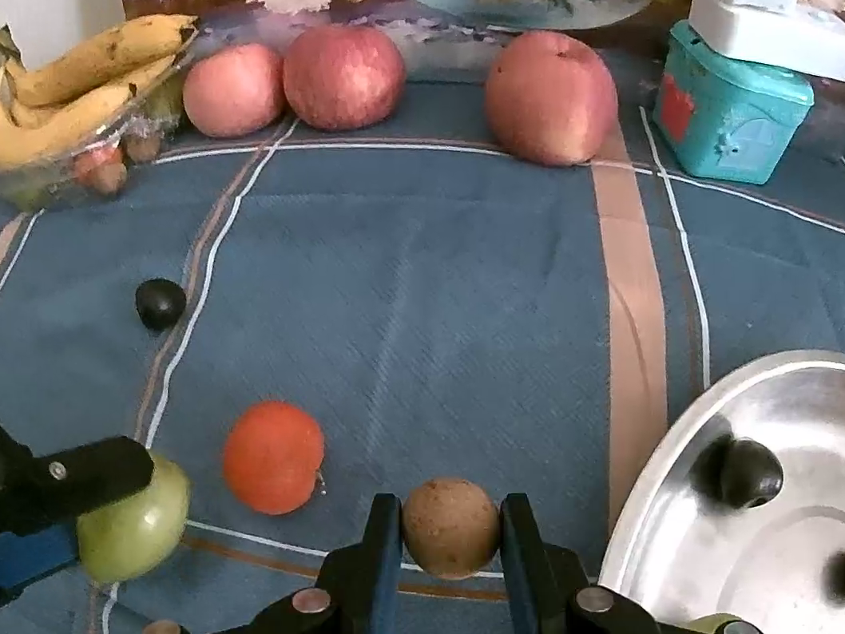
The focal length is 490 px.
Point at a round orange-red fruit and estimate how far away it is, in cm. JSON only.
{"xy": [274, 469], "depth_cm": 15.1}
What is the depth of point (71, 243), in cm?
24.4
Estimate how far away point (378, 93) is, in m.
0.252
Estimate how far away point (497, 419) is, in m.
0.186
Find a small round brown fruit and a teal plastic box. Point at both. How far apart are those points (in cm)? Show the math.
Small round brown fruit: at (452, 527), depth ≈ 10.5 cm
Teal plastic box: at (727, 114), depth ≈ 21.0 cm
Difference in the image plane ≈ 23.9 cm
Depth difference = 21.0 - 10.5 = 10.5 cm
Straight-line distance = √(difference in the image plane² + depth difference²) = √(23.9² + 10.5²) = 26.1 cm
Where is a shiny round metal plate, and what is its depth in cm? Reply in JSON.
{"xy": [807, 394], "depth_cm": 16.7}
